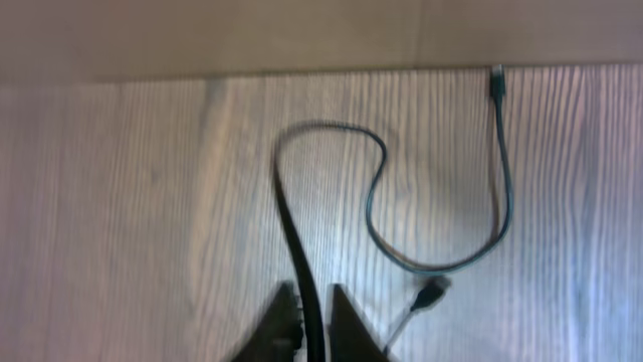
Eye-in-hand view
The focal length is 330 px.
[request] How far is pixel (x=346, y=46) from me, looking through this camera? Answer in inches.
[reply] I'd estimate 10.9 in.
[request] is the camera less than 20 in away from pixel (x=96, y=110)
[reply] Yep.
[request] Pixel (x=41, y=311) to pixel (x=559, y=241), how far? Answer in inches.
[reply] It comes to 23.3 in.
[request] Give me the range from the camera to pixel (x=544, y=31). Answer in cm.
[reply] Its depth is about 23.8 cm.
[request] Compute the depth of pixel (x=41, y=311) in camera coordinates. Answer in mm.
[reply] 415 mm, roughly.
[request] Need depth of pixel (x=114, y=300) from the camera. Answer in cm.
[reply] The depth is 38.9 cm.
